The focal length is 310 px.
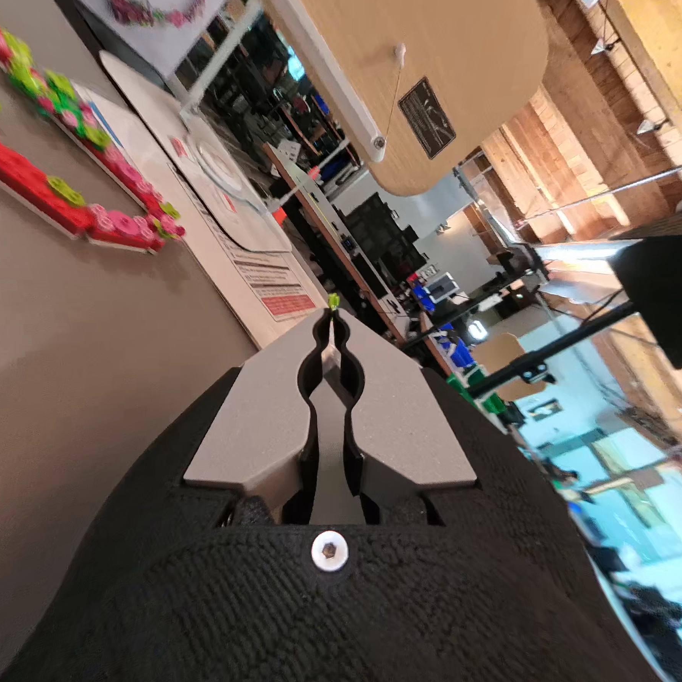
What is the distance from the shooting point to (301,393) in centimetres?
8.7

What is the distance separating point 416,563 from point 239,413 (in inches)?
2.05

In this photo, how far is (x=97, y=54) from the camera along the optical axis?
0.28 metres

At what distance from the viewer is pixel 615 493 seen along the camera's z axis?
5.04 meters

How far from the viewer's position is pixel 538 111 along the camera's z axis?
4.33 metres

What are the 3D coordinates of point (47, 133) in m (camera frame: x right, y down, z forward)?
(-0.175, -0.123, 0.175)

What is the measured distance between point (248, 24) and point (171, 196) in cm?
21.2

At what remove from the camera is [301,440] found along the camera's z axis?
73 millimetres

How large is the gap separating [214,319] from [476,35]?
395mm

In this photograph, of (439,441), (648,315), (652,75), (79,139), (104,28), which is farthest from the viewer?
(652,75)

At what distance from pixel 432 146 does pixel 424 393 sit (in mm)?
361

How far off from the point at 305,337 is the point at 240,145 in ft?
14.86

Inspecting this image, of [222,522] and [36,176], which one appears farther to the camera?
[36,176]

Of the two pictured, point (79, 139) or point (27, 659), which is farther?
point (79, 139)

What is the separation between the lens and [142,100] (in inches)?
11.68

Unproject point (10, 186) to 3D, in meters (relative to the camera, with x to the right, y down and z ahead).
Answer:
(-0.154, -0.071, 0.137)

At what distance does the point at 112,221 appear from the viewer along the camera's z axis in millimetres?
164

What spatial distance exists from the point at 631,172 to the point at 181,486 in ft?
16.49

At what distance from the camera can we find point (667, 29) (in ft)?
7.34

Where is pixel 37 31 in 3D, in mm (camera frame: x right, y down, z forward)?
(-229, -232, 221)

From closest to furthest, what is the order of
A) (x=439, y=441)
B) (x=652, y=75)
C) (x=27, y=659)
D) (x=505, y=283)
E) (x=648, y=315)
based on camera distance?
(x=27, y=659)
(x=439, y=441)
(x=648, y=315)
(x=505, y=283)
(x=652, y=75)

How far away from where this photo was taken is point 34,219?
0.14 metres

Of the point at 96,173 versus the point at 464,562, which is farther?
the point at 96,173
